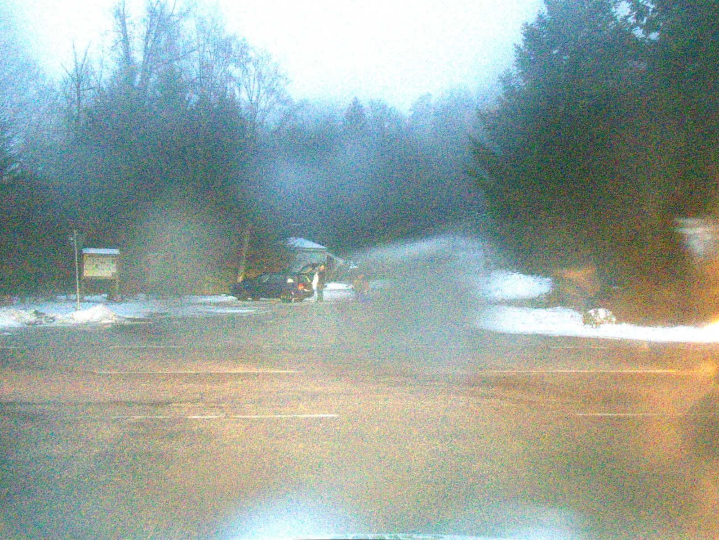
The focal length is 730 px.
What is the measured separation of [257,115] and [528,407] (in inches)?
1392

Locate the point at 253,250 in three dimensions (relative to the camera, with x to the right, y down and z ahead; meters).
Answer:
(-6.08, -1.06, 41.35)

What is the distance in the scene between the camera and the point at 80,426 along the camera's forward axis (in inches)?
277

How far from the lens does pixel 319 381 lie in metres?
9.84

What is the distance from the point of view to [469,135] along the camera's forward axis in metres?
40.1

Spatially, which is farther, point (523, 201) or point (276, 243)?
point (276, 243)

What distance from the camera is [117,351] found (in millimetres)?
13487

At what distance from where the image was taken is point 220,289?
136ft

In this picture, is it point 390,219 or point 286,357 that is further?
point 390,219

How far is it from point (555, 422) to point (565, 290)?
34214mm

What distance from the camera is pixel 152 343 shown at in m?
15.0

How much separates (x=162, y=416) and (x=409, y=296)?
35263 mm

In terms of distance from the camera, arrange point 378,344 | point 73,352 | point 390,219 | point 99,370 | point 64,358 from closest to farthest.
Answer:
point 99,370 < point 64,358 < point 73,352 < point 378,344 < point 390,219

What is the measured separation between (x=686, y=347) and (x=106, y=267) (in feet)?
83.8

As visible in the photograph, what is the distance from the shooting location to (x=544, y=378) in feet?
34.6

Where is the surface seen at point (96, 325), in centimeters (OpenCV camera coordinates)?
(-741, 148, 2036)

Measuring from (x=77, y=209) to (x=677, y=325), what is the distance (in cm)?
2522

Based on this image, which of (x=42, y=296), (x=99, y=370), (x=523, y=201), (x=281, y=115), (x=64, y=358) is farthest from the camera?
(x=281, y=115)

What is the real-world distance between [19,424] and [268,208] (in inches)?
1467

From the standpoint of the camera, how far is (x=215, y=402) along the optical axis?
27.5ft

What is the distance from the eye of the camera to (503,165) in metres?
38.1

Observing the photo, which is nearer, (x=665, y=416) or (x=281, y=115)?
(x=665, y=416)

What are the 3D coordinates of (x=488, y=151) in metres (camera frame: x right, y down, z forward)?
(7.05, -6.17, 39.78)
